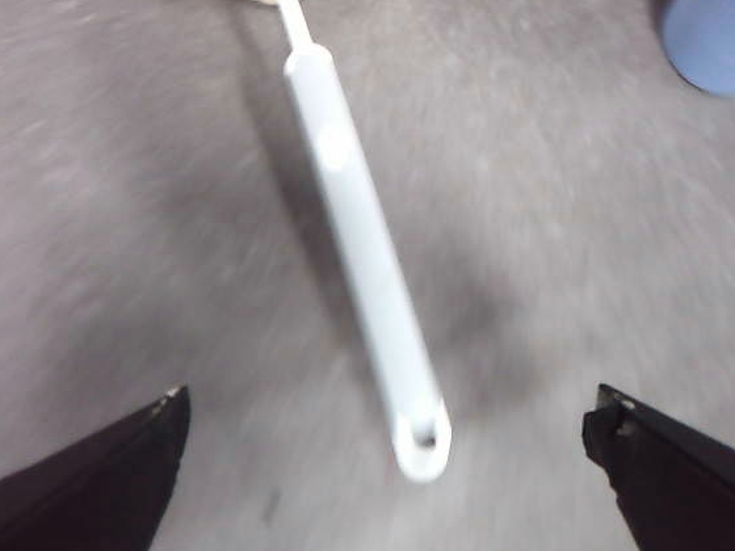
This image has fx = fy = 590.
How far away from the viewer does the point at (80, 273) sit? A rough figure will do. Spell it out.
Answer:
twenty-three centimetres
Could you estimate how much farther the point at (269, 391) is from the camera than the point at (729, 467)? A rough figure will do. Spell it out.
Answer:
thirteen centimetres
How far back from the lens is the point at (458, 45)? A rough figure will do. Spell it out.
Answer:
twenty-seven centimetres
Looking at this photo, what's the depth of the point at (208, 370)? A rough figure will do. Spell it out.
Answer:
twenty-two centimetres
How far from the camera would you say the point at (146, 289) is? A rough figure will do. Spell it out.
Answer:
twenty-three centimetres
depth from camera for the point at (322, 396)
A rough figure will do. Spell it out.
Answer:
twenty-two centimetres
